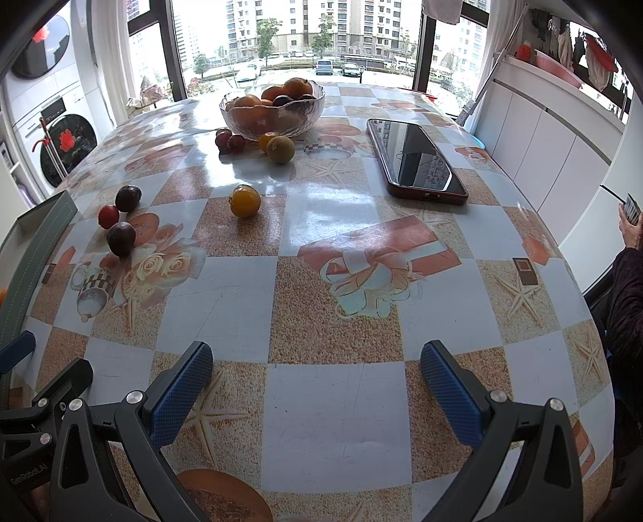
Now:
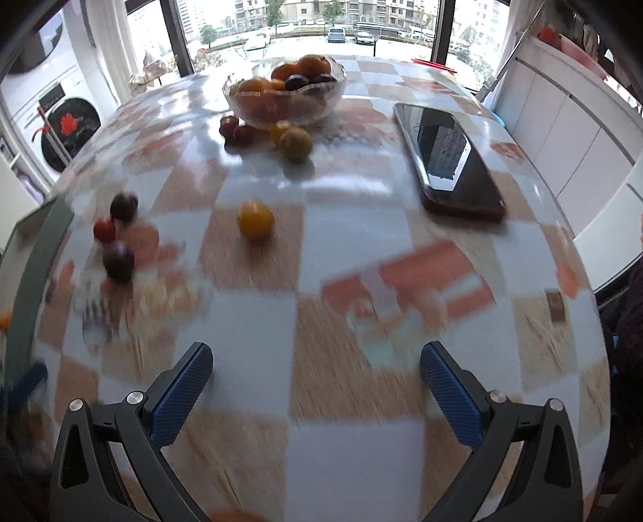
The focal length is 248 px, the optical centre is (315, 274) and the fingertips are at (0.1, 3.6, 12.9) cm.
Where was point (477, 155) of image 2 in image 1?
[441, 156]
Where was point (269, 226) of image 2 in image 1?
[256, 207]
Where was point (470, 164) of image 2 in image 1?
[434, 162]
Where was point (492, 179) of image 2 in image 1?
[455, 173]
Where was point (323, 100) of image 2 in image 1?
[304, 115]
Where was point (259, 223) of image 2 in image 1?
[249, 202]
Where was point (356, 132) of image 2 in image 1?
[333, 142]
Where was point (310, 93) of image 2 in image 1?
[293, 108]
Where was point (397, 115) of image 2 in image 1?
[369, 128]
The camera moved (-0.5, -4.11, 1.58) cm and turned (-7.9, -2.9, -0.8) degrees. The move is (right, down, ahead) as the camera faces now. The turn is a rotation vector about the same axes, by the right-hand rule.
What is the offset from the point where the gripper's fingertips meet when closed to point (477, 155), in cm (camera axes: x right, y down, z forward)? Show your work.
Same point in image 1: (441, 156)
Lens distortion: noticeable, but triangulation still works here
Corrected for the turn = (441, 156) rotated by (7.9, 2.9, 0.8) degrees = (471, 109)
Shift in y = 109 - 155 = -46 px
Pixels from centre = 109 - 274 = -165 px
Depth = (focal length * move down - pixels from centre * move ahead) / shift = (248 * (-4.11) - (-165) * 1.58) / (-46) = (-1019.28 - (-260.7)) / (-46) = -758.58 / (-46) = 16.5 cm
Right of the camera ≈ 14.3 cm
Down from the camera ≈ -10.5 cm
From the fingertips = (right, down, depth) - fingertips = (14.3, -10.5, 16.5) - (0.1, 3.6, 12.9) = (14.2, -14.1, 3.6) cm
Between the fingers? no
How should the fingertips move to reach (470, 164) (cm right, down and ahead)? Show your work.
Same point in image 1: (434, 162)
Lens distortion: noticeable, but triangulation still works here
Corrected for the turn = (434, 162) rotated by (7.9, 2.9, 0.8) degrees = (462, 116)
Shift in y = 116 - 164 = -48 px
Pixels from centre = 116 - 274 = -158 px
Depth = (focal length * move down - pixels from centre * move ahead) / shift = (248 * (-4.11) - (-158) * 1.58) / (-48) = (-1019.28 - (-249.64)) / (-48) = -769.64 / (-48) = 16.0 cm
Right of the camera ≈ 12.9 cm
Down from the camera ≈ -9.1 cm
From the fingertips = (right, down, depth) - fingertips = (12.9, -9.1, 16.0) - (0.1, 3.6, 12.9) = (12.8, -12.7, 3.1) cm
Between the fingers? no
